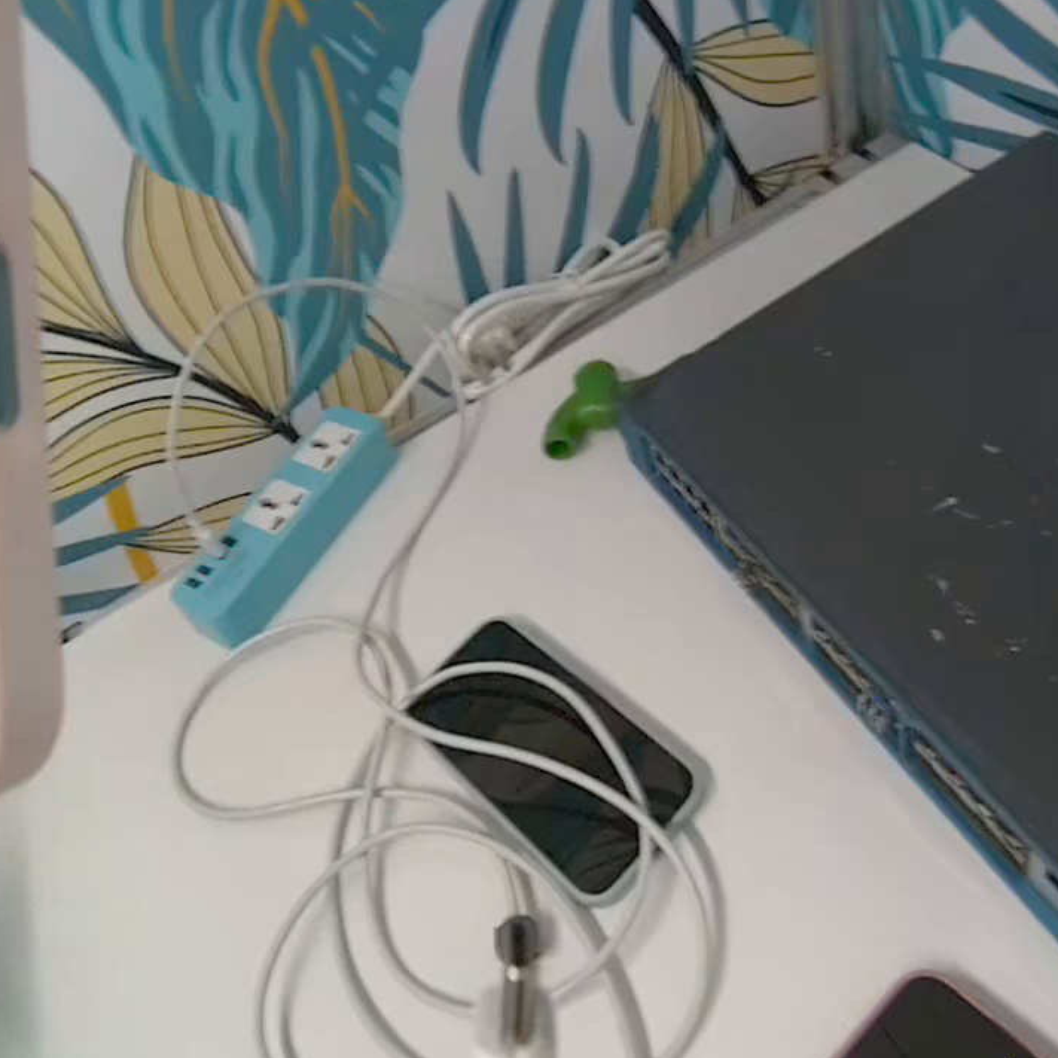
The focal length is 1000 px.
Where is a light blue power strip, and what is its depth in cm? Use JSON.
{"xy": [246, 573], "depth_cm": 58.4}
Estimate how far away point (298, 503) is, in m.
0.61
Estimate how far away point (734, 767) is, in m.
0.45
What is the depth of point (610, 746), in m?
0.45
